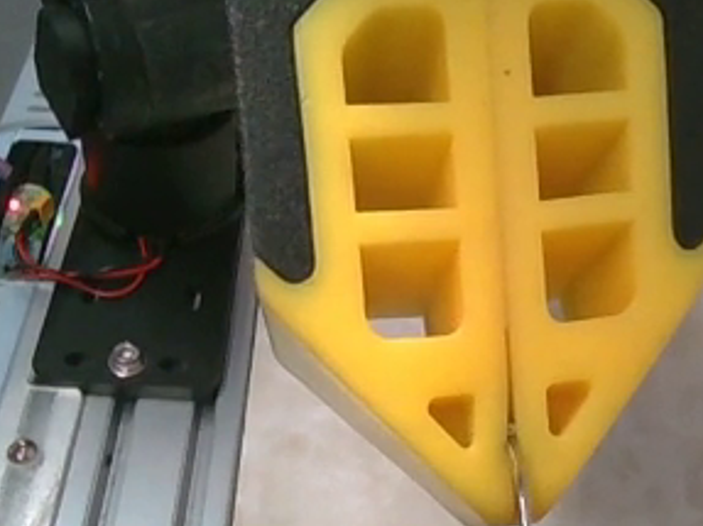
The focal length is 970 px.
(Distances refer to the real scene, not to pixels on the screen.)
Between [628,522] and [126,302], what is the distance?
22.1 cm

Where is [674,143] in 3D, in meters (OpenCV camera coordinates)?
(0.035, -0.013, 0.102)

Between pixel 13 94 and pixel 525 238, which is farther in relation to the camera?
pixel 13 94

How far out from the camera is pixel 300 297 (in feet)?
0.326

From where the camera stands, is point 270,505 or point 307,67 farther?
point 270,505

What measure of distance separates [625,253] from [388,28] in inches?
1.40

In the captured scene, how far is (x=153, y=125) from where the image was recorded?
0.357m

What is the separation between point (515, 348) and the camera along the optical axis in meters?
0.101

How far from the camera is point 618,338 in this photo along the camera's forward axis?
0.335ft

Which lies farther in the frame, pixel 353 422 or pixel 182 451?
pixel 182 451

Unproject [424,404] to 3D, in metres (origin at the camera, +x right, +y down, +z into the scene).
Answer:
(0.008, 0.015, 0.101)

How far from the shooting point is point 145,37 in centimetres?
33.1

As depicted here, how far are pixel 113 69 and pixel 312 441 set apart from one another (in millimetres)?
156

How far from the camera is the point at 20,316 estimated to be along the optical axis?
0.409m

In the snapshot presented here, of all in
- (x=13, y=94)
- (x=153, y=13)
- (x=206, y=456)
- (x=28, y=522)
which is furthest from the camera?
(x=13, y=94)

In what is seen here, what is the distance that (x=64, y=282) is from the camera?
1.350 feet

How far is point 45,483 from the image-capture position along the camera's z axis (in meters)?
0.364

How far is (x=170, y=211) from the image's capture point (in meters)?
0.408

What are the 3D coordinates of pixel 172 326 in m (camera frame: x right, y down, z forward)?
(-0.071, 0.025, 0.406)

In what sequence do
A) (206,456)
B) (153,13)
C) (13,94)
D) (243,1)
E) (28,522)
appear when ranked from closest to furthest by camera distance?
1. (243,1)
2. (153,13)
3. (28,522)
4. (206,456)
5. (13,94)

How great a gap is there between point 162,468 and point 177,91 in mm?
139
